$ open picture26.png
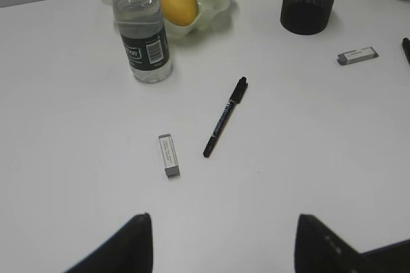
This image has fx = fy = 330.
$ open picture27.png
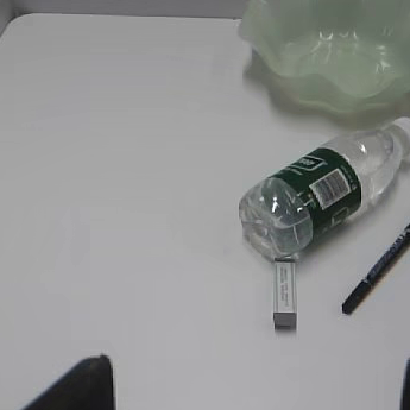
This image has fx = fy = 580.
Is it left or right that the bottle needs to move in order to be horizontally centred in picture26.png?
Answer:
Right
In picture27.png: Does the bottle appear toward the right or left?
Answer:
Right
